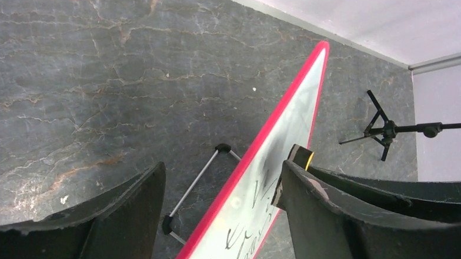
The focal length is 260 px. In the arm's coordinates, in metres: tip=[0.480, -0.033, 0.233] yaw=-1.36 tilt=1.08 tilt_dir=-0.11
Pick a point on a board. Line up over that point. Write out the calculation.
Board: at (219, 251)
Going straight down, the gripper lands at: (138, 164)
Error right in the picture ~ 0.033 m
Error up in the picture ~ -0.072 m
Picture right, in the arm's axes = (cos(yaw), sin(yaw)) = (cos(-1.36), sin(-1.36)) = (0.209, -0.978)
Picture up, in the arm's axes = (-sin(yaw), cos(yaw)) = (0.978, 0.209)
Move = error right * picture right + error up * picture up = 0.033 * (0.209, -0.978) + (-0.072) * (0.978, 0.209) = (-0.064, -0.047) m
Target = tip + move = (0.480, -0.033) + (-0.064, -0.047) = (0.416, -0.080) m
Length of the move = sqrt((-0.064)**2 + (-0.047)**2) = 0.079 m
Already lined up (within 0.02 m)? 0.079 >= 0.02, so no
